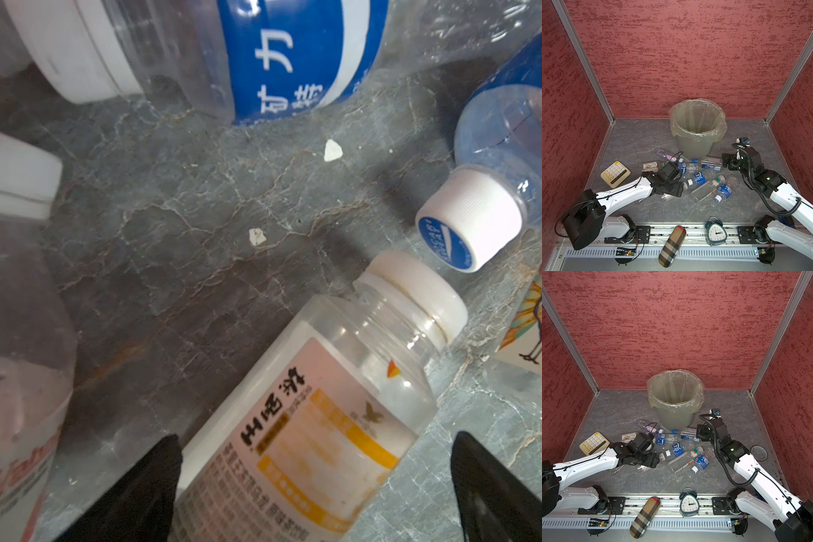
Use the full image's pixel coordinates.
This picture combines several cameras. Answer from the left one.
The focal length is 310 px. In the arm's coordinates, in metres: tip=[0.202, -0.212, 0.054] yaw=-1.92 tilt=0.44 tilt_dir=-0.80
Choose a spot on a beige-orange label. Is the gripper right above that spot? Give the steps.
Beige-orange label: at (336, 382)
Going straight down, the gripper lands at: (313, 454)
Error right in the picture ≈ 0.005 m
Error up in the picture ≈ 0.023 m
Picture right, in the arm's axes = (cos(yaw), sin(yaw)) = (cos(-1.92), sin(-1.92)) = (-0.342, -0.940)
Picture up, in the arm's axes = (-sin(yaw), cos(yaw)) = (0.940, -0.342)
Move = error right × picture right + error up × picture up = 0.005 × (-0.342, -0.940) + 0.023 × (0.940, -0.342) = (0.020, -0.013) m
Goal = tip + move = (0.202, -0.212) + (0.020, -0.013) = (0.222, -0.225) m
Distance to move = √(0.020² + (-0.013)²) = 0.024 m
Lined up (within 0.02 m)? 0.024 ≥ 0.02, so no
